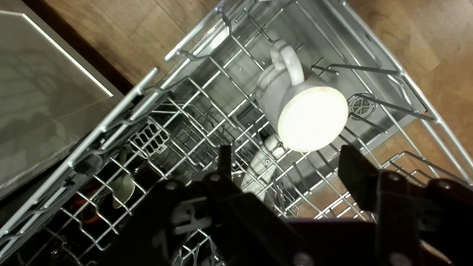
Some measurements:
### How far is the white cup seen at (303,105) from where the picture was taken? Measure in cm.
27.9 cm

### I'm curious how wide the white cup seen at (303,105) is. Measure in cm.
7.3 cm

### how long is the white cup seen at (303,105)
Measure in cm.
12.1 cm

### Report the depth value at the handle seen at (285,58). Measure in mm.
275 mm

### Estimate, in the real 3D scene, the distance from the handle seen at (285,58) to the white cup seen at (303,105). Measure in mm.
52 mm

